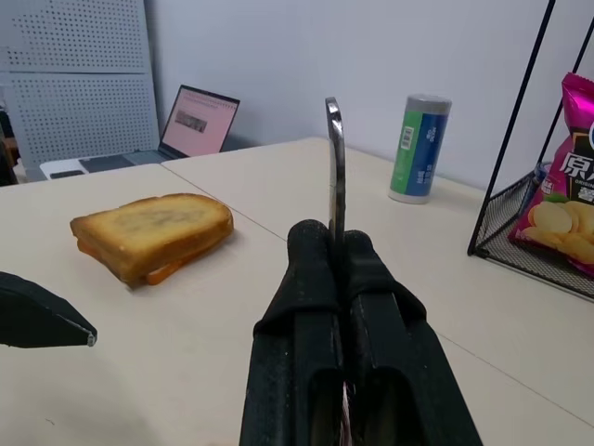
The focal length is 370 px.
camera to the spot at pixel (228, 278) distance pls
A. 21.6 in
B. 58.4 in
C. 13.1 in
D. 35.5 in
C. 13.1 in
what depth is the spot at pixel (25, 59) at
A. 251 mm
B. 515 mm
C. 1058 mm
C. 1058 mm
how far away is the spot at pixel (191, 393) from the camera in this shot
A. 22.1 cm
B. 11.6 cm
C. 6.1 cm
A. 22.1 cm
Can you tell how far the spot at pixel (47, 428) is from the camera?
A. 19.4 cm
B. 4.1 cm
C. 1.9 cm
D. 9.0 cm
A. 19.4 cm
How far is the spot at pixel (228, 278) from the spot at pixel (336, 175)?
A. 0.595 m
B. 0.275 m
B. 0.275 m
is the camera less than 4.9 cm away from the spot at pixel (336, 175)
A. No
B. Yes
A. No
